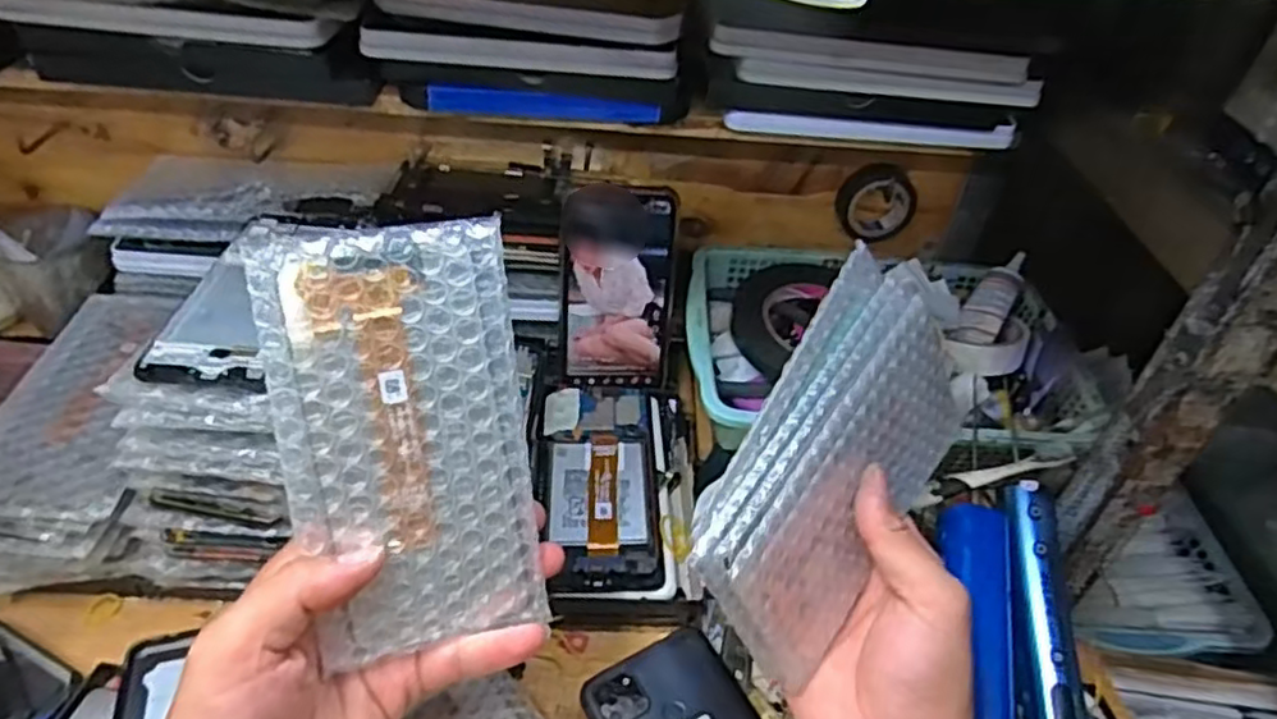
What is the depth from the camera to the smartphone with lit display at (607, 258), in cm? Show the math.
Edge pixels: (617, 184), (609, 384)
Actual size across the line of sight: about 13.6 cm
Size in pixels = sqrt((617 - 609)^2 + (384 - 184)^2) = 200 px
Focal length: about 800 px
Distance from the camera = focal length * actual size / size in pixels = 800 * 13.6 / 200 = 54.4 cm
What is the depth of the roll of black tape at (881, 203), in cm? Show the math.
Edge pixels: (834, 203), (917, 203)
Actual size across the line of sight: about 6.2 cm
Size in pixels = 917 - 834 = 83 px
Distance from the camera = focal length * actual size / size in pixels = 800 * 6.2 / 83 = 59.8 cm
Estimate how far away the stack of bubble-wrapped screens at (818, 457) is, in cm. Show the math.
Edge pixels: (941, 282), (732, 626)
Actual size across the line of sight: about 18.0 cm
Size in pixels = sqrt((941 - 732)^2 + (626 - 282)^2) = 403 px
Distance from the camera = focal length * actual size / size in pixels = 800 * 18.0 / 403 = 35.7 cm
